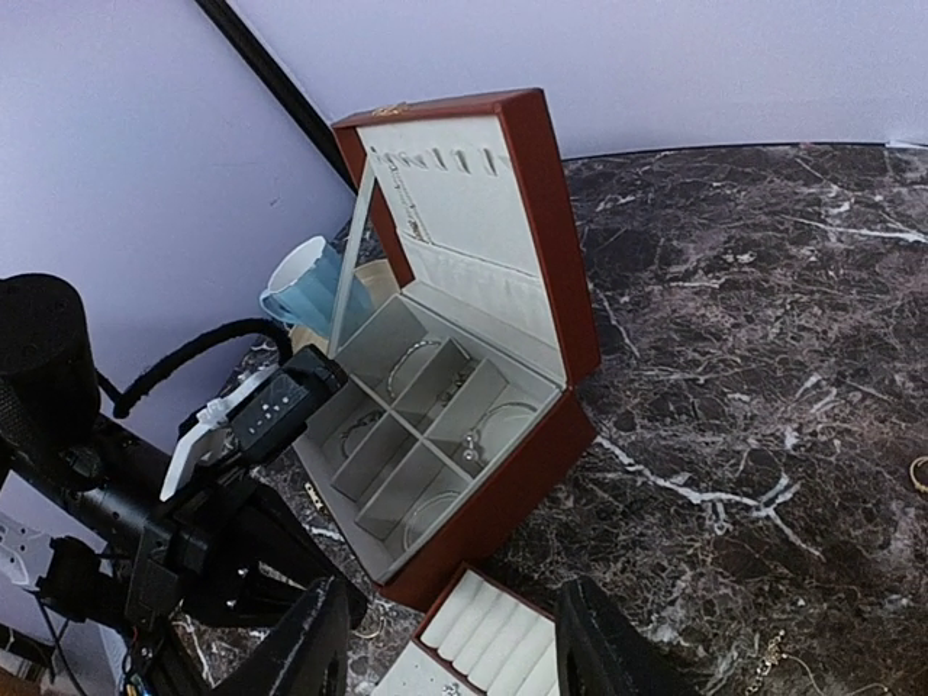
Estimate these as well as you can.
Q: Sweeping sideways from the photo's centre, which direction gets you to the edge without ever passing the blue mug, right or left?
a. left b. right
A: b.
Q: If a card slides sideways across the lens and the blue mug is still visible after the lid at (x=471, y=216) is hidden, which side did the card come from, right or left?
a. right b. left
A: a.
